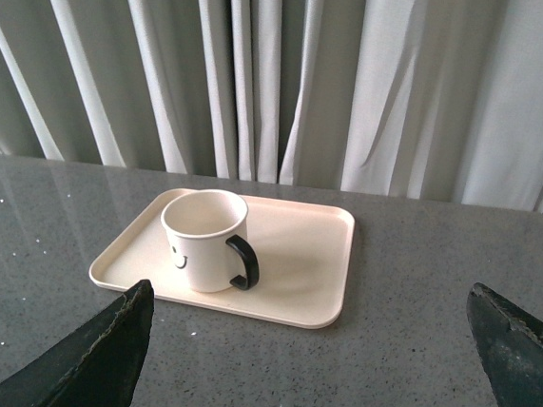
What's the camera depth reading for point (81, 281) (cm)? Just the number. 45.9
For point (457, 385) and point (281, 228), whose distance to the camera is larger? point (281, 228)
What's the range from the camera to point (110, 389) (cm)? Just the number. 7.9
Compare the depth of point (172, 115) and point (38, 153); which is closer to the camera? point (172, 115)
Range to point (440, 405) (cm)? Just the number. 31.4
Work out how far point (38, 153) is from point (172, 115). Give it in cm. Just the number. 37.0
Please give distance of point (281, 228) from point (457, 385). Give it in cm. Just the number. 29.0
